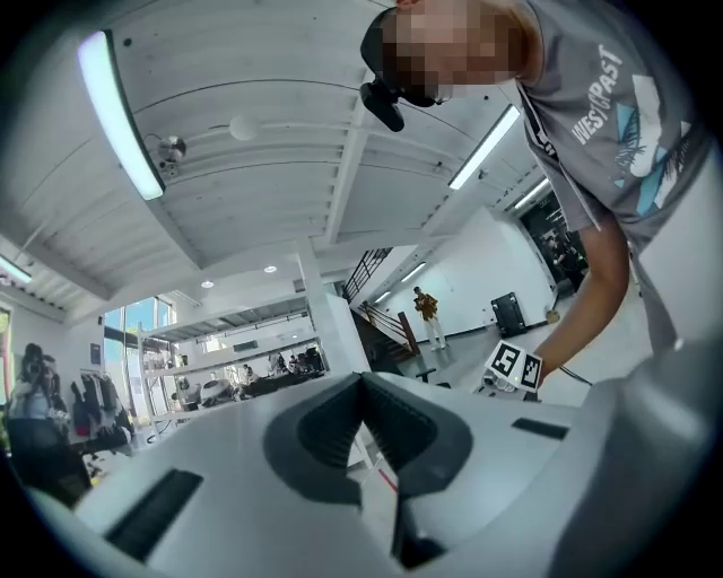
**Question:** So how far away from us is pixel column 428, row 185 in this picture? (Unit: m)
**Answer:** 2.44

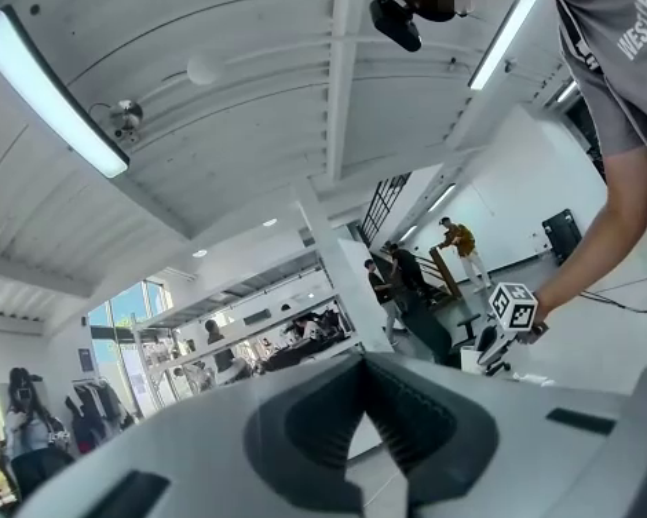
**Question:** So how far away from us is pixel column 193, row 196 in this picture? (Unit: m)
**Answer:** 2.19

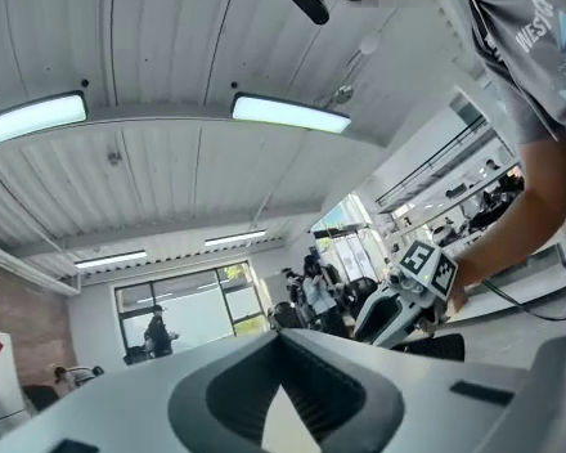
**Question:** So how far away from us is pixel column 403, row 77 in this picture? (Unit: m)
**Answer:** 1.83

